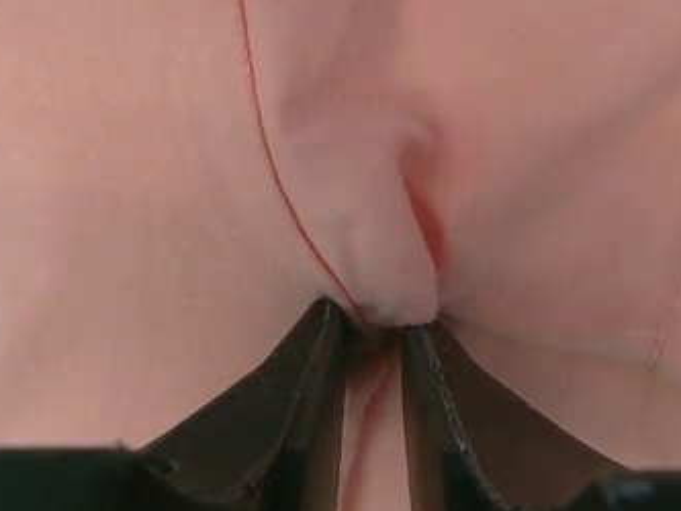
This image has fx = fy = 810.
* **depth at point x=68, y=137:** 15.6 centimetres
* **point x=62, y=95 depth:** 15.4 centimetres
* **point x=62, y=95 ↔ point x=68, y=137 distance:** 0.8 centimetres
